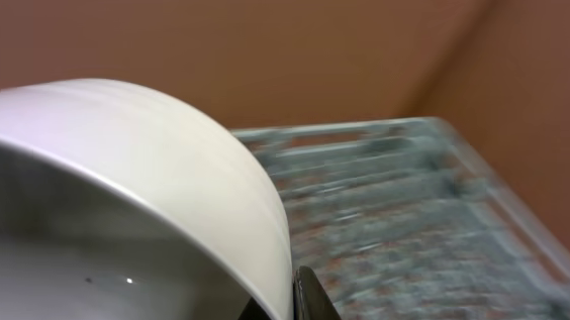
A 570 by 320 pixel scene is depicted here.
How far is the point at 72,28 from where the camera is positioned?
11.94 inches

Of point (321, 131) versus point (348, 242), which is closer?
point (348, 242)

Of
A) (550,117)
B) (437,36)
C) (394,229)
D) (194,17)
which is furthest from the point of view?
(437,36)

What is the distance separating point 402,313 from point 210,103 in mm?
362

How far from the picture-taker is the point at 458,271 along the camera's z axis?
44.1 cm

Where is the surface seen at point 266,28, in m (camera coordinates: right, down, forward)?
(-0.023, -0.162, 0.407)

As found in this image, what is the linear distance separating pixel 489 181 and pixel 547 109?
0.136 m

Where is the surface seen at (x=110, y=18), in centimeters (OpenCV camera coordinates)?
(-16.5, -13.4, 31.2)

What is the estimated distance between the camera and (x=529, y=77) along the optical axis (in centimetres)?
51.6

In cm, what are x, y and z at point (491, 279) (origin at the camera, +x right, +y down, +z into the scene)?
(28.9, 16.7, 44.8)

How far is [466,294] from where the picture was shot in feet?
1.384

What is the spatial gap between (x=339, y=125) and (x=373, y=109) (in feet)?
0.654

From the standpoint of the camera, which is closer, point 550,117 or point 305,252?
point 305,252

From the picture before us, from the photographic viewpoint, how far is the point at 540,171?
51.1 cm

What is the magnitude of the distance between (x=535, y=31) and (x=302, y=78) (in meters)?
0.374

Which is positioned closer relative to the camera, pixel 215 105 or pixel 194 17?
pixel 194 17

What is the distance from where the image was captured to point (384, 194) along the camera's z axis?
0.492 metres

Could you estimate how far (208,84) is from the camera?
42.7cm

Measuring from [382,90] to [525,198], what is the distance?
30.7 centimetres

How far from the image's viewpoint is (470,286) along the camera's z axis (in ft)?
1.414

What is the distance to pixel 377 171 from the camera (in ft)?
1.709

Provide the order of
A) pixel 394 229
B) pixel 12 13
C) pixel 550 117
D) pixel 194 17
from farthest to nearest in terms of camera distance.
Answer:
pixel 550 117 → pixel 394 229 → pixel 194 17 → pixel 12 13

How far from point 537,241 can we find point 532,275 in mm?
49
